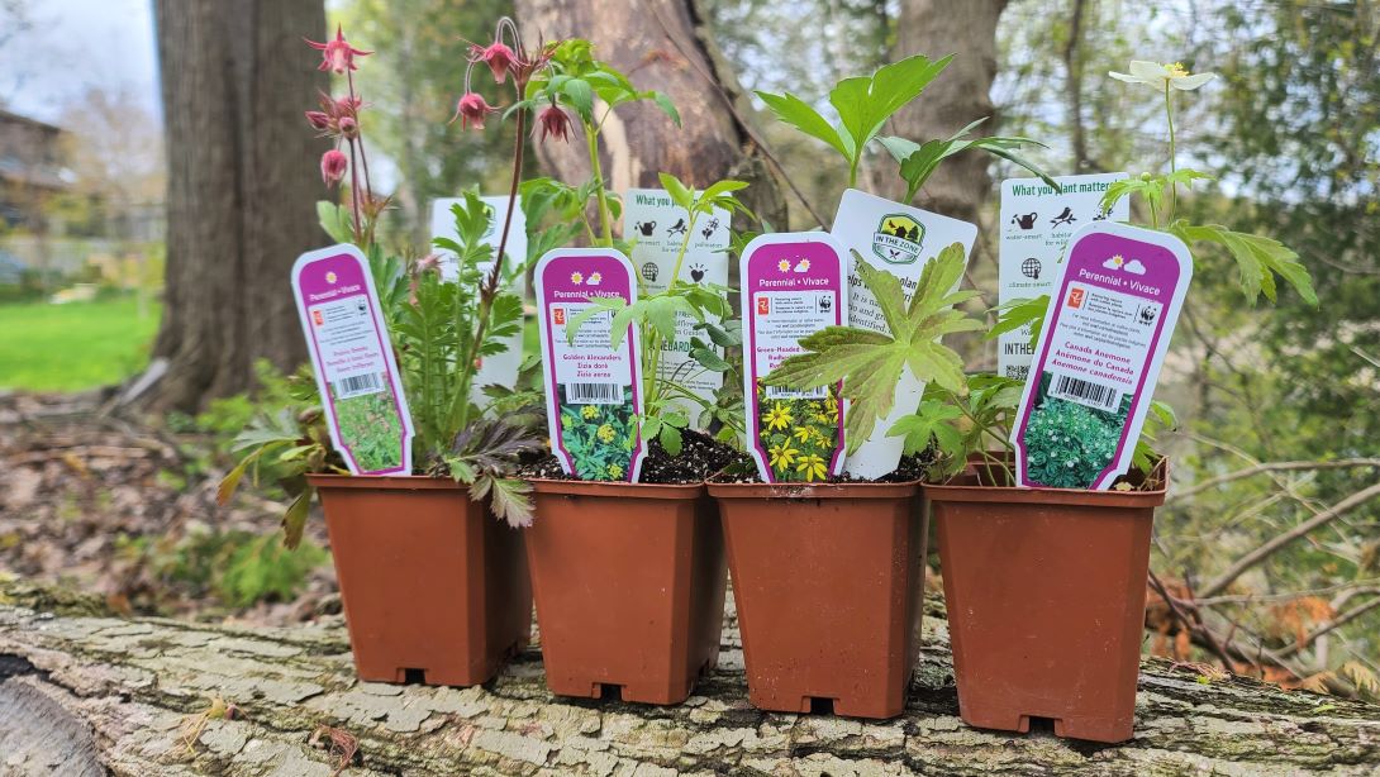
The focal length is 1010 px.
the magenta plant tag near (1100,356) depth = 37 cm
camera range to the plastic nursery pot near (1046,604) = 38 cm
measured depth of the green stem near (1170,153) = 40 cm
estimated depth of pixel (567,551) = 43 cm
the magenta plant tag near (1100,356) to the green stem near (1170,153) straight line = 10 cm
